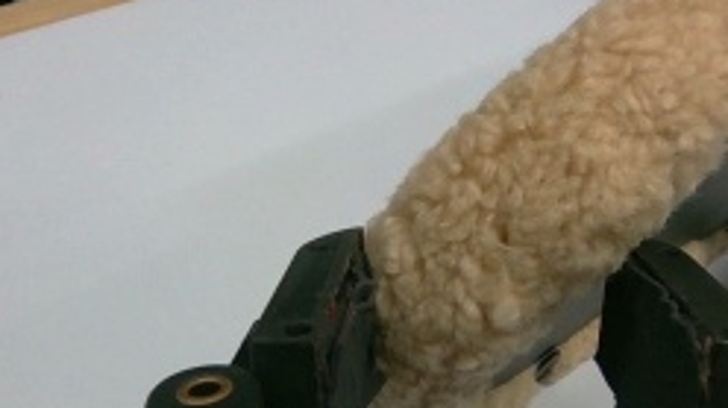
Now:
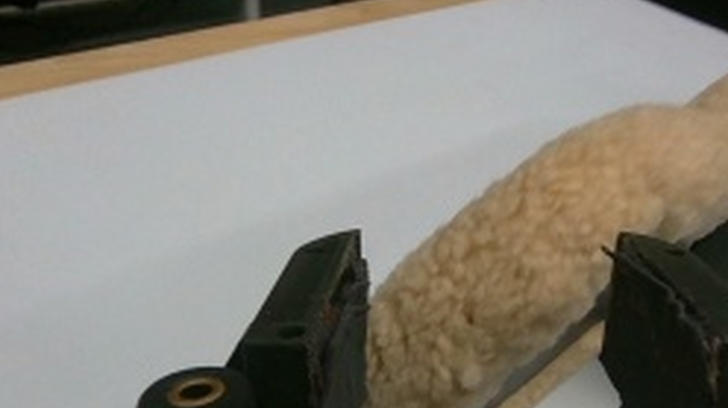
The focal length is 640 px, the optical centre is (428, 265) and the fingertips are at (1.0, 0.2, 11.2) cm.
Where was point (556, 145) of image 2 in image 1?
out of view
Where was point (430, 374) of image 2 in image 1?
[452, 309]
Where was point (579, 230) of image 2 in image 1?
[660, 104]
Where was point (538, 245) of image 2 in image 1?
[599, 127]
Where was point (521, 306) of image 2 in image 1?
[573, 215]
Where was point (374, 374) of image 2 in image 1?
[386, 311]
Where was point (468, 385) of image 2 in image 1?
[502, 325]
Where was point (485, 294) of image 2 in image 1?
[524, 200]
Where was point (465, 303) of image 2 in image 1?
[497, 214]
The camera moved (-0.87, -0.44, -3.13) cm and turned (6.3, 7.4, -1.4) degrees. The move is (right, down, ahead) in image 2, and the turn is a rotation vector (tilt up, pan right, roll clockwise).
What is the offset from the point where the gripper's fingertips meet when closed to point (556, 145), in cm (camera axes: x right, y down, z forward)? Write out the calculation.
Same point in image 1: out of view, so can't triangulate
Depth by eye: about 12.8 cm
Right of the camera = (x - centre x) * depth / focal length = (556 - 428) * 12.8 / 640 = 2.6 cm
Down from the camera = (y - centre y) * depth / focal length = (145 - 265) * 12.8 / 640 = -2.4 cm
From the fingertips = (right, down, depth) - fingertips = (2.6, -2.4, 12.8) - (1.0, 0.2, 11.2) = (1.6, -2.6, 1.6) cm
Between the fingers? no
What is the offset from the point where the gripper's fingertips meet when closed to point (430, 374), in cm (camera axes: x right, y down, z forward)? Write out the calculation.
Same point in image 1: (452, 309)
Lens distortion: small
With the camera's turn undone = (452, 309) rotated by (-6.3, -7.4, 1.4) degrees = (367, 380)
Disparity in x = 367 - 430 = -63 px
Pixels from centre = 367 - 428 = -61 px
Depth = (focal length * move right - pixels from centre * move ahead) / disparity = (640 * (-0.87) - (-61) * (-3.13)) / (-63) = (-556.8 - 190.93) / (-63) = -747.73 / (-63) = 11.9 cm
Right of the camera = (x - centre x) * depth / focal length = (430 - 428) * 11.9 / 640 = 0.0 cm
Down from the camera = (y - centre y) * depth / focal length = (374 - 265) * 11.9 / 640 = 2.0 cm
From the fingertips = (right, down, depth) - fingertips = (0.0, 2.0, 11.9) - (1.0, 0.2, 11.2) = (-1.0, 1.8, 0.7) cm
Between the fingers? no
